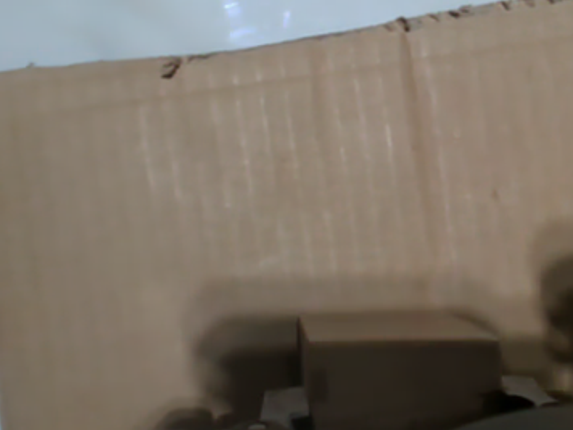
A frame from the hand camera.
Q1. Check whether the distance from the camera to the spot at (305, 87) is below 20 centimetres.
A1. Nope

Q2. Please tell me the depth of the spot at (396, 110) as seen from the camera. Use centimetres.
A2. 24

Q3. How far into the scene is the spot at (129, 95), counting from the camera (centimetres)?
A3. 24

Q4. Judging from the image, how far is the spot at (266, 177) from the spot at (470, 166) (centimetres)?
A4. 7

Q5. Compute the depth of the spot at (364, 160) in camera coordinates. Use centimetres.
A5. 24

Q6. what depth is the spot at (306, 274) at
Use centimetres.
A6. 24

